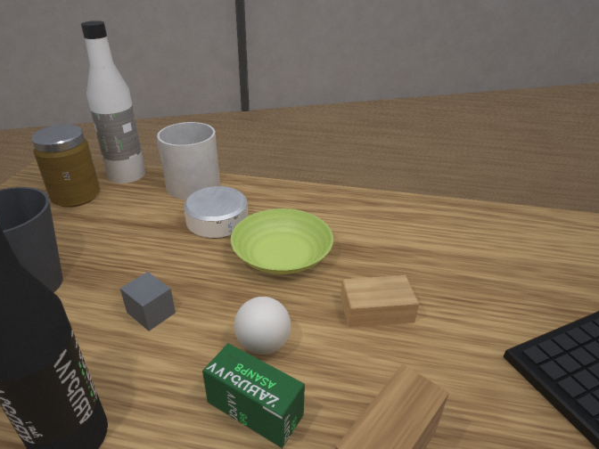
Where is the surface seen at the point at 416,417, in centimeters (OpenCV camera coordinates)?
(8.5, 14.0, 33.6)

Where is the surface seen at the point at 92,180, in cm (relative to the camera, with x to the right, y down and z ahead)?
(-30.2, -6.4, 65.3)

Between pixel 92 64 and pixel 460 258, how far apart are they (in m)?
0.555

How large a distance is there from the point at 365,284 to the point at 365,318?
0.121ft

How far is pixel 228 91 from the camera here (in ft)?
9.093

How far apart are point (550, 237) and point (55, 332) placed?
1.935 ft

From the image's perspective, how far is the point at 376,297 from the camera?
47.4 cm

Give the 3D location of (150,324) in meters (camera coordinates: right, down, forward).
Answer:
(-0.154, 0.103, 0.465)

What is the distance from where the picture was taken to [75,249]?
573mm

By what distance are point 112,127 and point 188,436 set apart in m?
0.462

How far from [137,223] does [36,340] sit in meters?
0.358

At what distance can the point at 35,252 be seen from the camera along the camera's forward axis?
1.518ft

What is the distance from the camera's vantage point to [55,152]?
0.602m

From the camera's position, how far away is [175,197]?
2.231ft

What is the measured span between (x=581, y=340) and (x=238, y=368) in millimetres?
330

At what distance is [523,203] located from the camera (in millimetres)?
2021

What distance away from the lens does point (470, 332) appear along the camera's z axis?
47.8 cm

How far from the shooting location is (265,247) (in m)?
0.580
